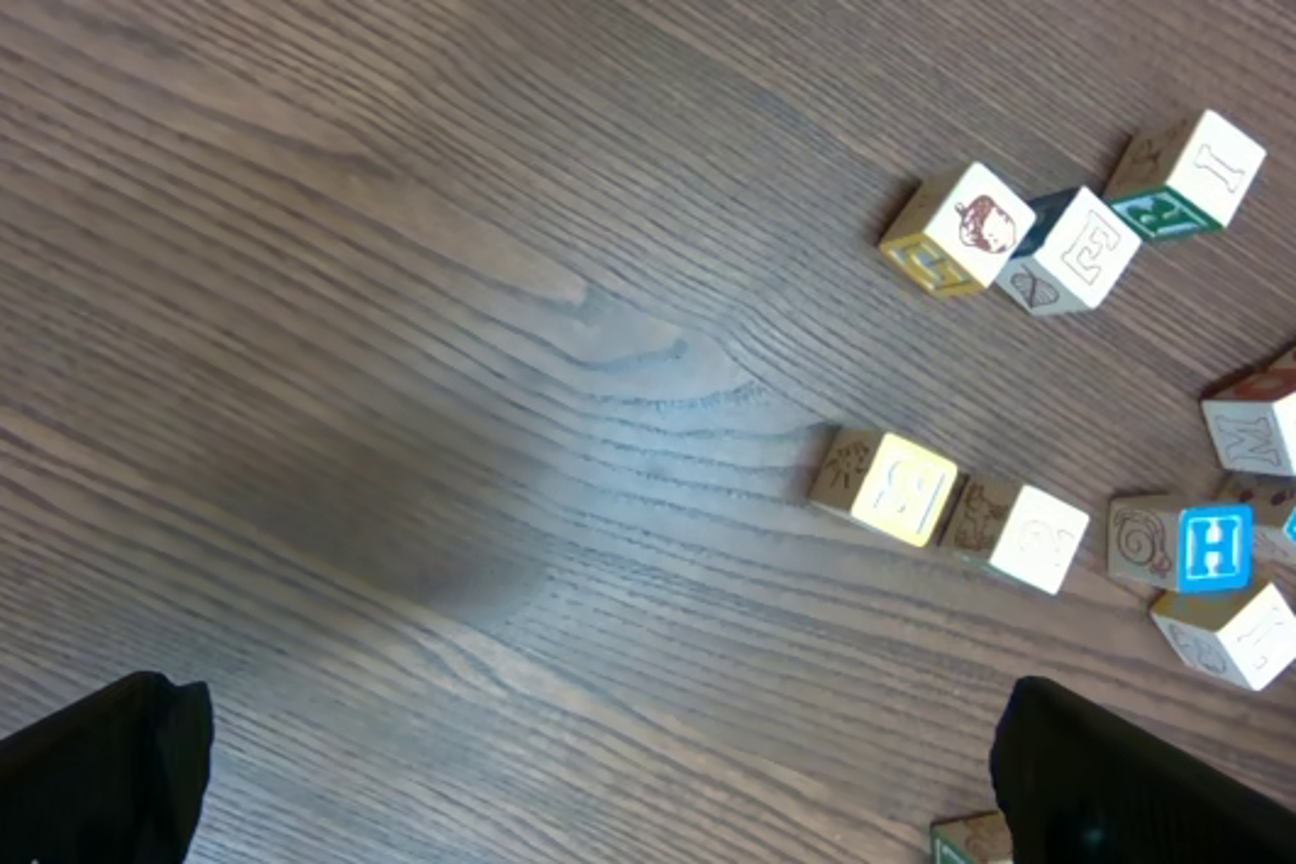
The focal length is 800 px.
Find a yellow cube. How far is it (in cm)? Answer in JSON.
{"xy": [887, 479], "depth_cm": 26.1}
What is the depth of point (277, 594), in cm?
25.9
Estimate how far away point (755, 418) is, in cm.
28.4
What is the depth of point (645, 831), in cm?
28.8
